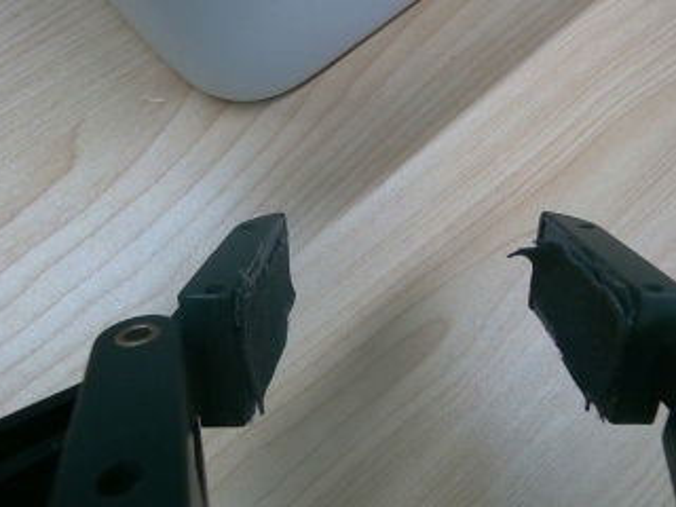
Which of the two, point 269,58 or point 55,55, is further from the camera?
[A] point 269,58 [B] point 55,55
[B] point 55,55
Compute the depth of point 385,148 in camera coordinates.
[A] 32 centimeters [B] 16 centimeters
[B] 16 centimeters
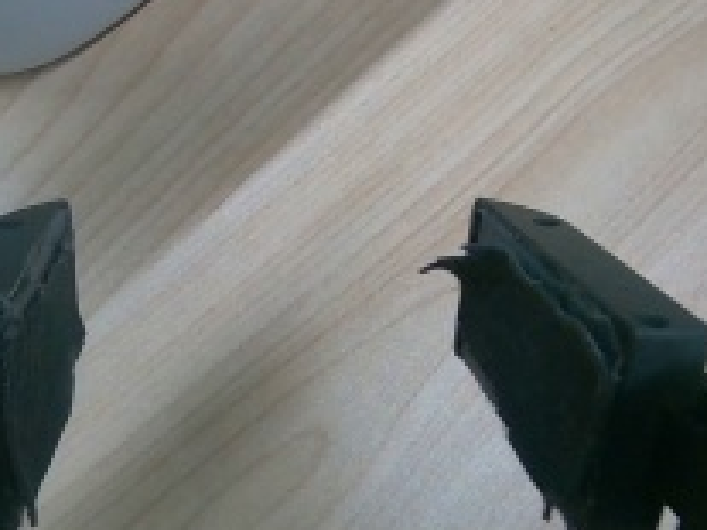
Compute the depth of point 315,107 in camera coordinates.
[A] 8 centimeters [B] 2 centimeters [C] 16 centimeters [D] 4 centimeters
[C] 16 centimeters
